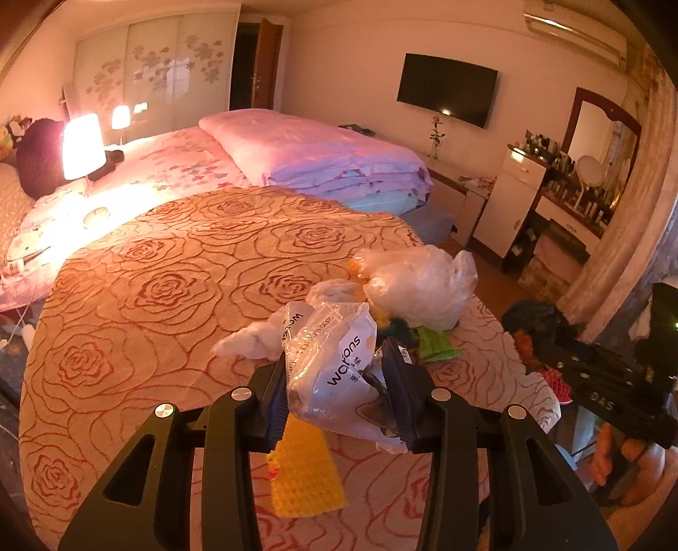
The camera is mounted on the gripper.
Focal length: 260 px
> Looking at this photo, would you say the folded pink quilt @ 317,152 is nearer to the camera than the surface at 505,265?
Yes
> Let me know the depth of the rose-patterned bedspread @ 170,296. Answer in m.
0.244
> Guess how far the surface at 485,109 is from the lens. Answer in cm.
142.3
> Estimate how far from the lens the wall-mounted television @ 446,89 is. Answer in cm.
156.5
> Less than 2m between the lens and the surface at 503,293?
Yes
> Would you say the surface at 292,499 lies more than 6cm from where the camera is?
Yes
